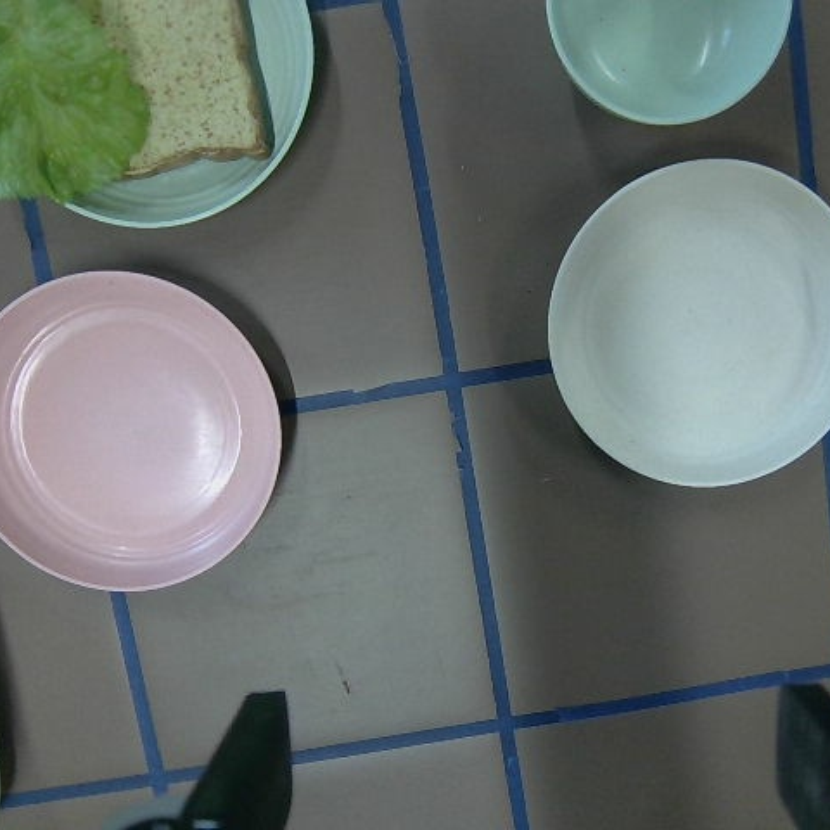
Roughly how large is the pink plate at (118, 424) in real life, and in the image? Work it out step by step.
Actual size ≈ 19.8 cm
Edge pixels: (0, 314), (233, 547)
Size in pixels = sqrt((233 - 0)^2 + (547 - 314)^2) = 330 px
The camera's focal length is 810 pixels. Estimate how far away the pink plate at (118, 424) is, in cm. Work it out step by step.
Depth = focal length * actual size / size in pixels = 810 * 19.8 / 330 = 48.6 cm
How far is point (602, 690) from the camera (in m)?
0.56
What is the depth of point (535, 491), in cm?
53.3
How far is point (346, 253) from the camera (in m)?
0.50
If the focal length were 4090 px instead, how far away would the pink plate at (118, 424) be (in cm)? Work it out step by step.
Depth = focal length * actual size / size in pixels = 4090 * 19.8 / 330 = 245.4 cm
